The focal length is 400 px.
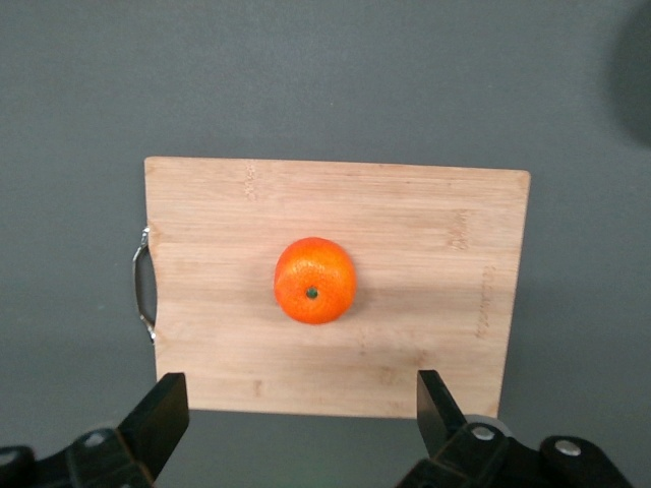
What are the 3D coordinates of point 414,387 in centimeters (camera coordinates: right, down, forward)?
(8.3, 13.4, 37.8)

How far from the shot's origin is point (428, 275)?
0.35 meters

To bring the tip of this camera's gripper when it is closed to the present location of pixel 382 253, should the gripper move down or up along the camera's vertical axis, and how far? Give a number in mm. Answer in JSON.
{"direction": "up", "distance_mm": 57}

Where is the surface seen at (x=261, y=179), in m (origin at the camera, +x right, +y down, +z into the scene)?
(-0.057, -0.059, 0.341)

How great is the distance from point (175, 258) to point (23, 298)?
160 mm

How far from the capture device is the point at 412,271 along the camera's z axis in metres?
0.35

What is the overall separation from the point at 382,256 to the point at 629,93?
25.4 cm

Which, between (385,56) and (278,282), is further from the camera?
(385,56)

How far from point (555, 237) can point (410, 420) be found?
0.741ft

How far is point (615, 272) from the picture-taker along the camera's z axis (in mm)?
366

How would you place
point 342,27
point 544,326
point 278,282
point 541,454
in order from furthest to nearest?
point 544,326 → point 342,27 → point 278,282 → point 541,454

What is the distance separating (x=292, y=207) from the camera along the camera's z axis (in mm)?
345

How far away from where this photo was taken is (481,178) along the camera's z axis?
0.34 meters

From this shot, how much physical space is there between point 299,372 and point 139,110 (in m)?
0.28

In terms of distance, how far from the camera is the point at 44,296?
374 millimetres

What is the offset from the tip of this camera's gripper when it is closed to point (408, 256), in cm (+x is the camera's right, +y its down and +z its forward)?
(8.1, -5.5, 18.7)

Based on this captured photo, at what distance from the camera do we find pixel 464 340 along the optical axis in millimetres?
367

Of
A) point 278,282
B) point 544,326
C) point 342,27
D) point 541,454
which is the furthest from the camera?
point 544,326

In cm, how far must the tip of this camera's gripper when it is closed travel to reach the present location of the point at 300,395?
23.1

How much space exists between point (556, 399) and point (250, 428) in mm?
309

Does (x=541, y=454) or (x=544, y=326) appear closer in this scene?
(x=541, y=454)

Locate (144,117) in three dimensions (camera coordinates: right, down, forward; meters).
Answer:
(-0.161, -0.115, 0.343)

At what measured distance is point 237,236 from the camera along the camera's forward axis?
350 mm

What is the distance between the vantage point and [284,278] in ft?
1.00

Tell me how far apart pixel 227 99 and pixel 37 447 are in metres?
0.40

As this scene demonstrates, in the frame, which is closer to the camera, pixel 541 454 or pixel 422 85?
pixel 541 454

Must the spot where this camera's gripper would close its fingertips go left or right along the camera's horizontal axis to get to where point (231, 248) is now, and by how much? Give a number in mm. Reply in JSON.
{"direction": "left", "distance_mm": 76}
